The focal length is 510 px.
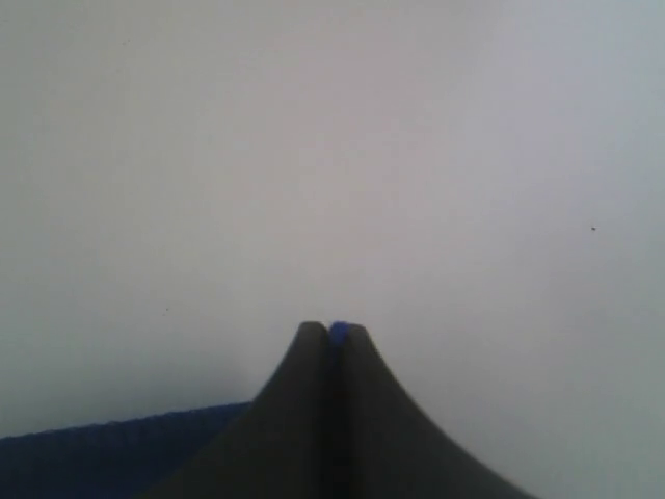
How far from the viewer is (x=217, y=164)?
0.196m

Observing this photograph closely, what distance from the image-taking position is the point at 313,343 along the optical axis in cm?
10.3

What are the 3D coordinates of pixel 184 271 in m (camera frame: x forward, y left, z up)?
(0.174, 0.050, -0.015)

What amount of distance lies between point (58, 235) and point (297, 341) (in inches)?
4.69

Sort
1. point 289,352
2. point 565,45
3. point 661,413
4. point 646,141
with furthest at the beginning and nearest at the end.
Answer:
point 565,45, point 646,141, point 661,413, point 289,352

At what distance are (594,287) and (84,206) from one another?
180 mm

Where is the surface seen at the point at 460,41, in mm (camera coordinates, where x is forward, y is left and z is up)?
(229, -58, 83)

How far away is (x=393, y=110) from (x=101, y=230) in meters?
0.120

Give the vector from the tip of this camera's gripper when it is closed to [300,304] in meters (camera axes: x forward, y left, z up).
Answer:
(0.049, 0.010, 0.007)

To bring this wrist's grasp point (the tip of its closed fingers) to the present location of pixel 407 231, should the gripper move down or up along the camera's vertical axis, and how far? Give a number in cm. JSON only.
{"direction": "up", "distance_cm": 3.1}

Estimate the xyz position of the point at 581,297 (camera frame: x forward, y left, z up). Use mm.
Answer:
(171, -83, -23)

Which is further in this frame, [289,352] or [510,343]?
[510,343]

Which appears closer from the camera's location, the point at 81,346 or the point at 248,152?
the point at 81,346

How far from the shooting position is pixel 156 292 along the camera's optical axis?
17.1 centimetres

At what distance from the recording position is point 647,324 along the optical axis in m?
0.167

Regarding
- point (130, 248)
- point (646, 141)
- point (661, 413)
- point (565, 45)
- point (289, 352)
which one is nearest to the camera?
point (289, 352)

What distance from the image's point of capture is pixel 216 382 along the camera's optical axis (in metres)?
0.157

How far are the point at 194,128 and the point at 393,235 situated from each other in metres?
0.090

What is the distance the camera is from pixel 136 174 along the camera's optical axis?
19.4 cm

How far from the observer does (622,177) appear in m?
0.195

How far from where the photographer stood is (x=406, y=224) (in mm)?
184

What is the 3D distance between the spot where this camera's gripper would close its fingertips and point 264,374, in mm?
45

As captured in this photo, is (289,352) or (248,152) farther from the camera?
(248,152)

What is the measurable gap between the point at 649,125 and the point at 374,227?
12.2cm

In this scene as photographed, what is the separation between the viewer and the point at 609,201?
0.622 feet

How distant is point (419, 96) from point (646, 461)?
148 millimetres

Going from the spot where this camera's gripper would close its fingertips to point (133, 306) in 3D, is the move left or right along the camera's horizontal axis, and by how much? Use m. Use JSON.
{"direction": "left", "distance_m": 0.064}
